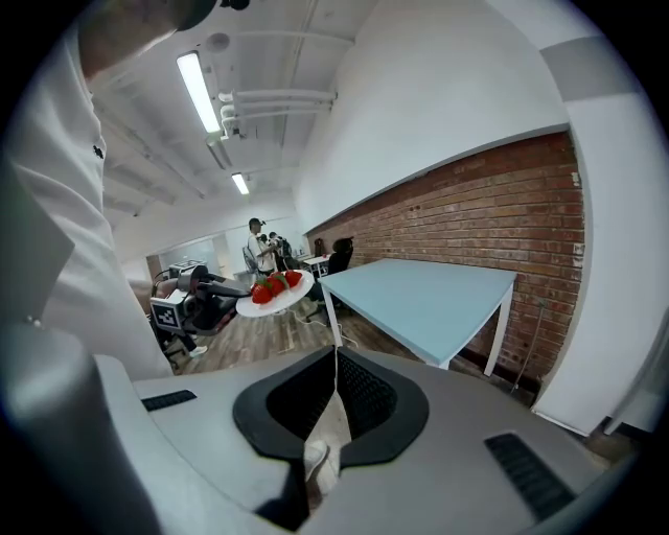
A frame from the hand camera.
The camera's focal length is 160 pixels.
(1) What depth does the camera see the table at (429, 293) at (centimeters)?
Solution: 68 cm
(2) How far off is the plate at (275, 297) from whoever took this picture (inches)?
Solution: 12 in
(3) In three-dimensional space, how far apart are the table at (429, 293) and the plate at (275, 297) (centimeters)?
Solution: 68 cm
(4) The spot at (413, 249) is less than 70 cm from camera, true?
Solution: no
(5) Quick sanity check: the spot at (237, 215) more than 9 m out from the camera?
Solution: no
